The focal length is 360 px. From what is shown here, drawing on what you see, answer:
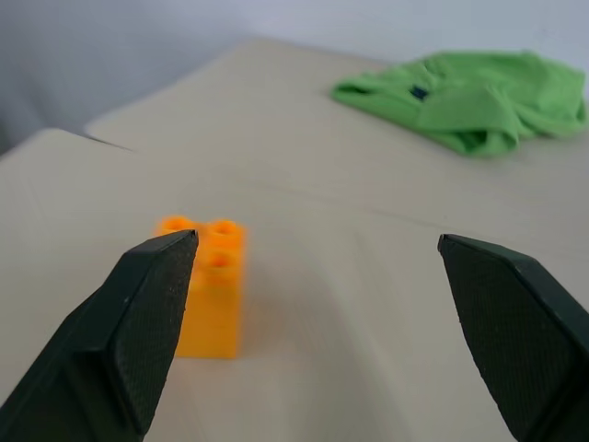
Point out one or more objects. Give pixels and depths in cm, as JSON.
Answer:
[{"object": "orange-yellow cube", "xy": [210, 285], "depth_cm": 11.6}]

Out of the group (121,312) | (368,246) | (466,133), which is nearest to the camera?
(121,312)

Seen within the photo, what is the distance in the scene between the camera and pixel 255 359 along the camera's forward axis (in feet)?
0.410

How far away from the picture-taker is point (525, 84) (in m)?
0.378

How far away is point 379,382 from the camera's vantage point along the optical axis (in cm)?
12.5

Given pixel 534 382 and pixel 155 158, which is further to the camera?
pixel 155 158

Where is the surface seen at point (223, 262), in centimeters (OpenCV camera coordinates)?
(-2.4, 1.4, 12.1)

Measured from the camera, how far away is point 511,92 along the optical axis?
36.8 centimetres

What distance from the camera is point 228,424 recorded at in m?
0.106

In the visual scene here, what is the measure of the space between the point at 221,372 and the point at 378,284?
7.8 centimetres

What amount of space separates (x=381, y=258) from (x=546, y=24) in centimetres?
50.8

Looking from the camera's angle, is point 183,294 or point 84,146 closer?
point 183,294

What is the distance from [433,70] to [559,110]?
136mm

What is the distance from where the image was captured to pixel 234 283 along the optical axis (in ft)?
0.384

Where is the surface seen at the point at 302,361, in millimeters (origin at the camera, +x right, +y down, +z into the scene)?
(3, 49, 128)

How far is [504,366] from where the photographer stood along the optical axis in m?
0.072

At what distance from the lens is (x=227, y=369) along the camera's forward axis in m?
0.120

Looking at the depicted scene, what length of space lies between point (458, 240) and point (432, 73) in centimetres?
38.6
